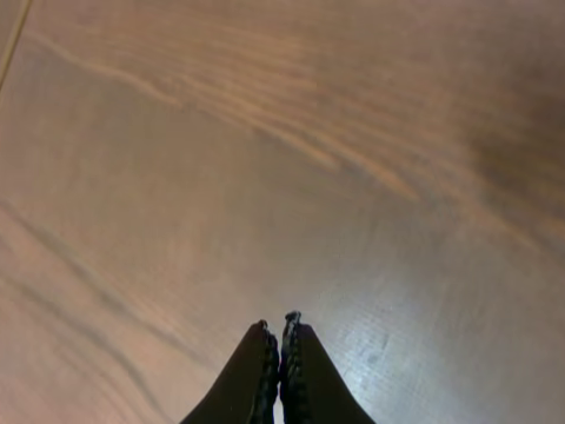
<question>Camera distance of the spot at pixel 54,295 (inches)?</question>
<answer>15.5 in</answer>
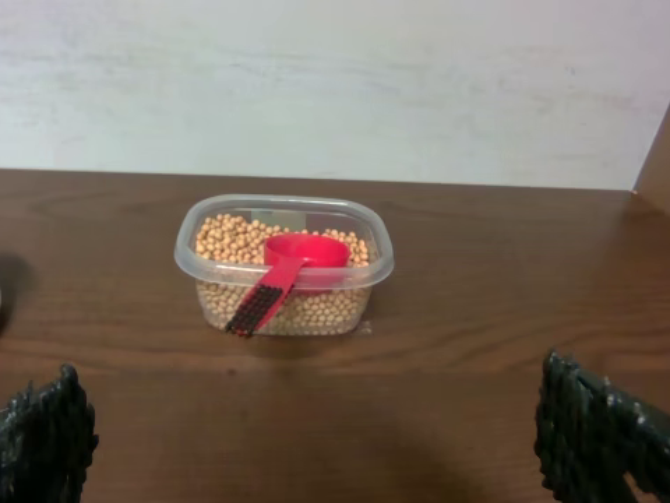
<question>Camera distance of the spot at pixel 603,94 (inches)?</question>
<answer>24.9 in</answer>
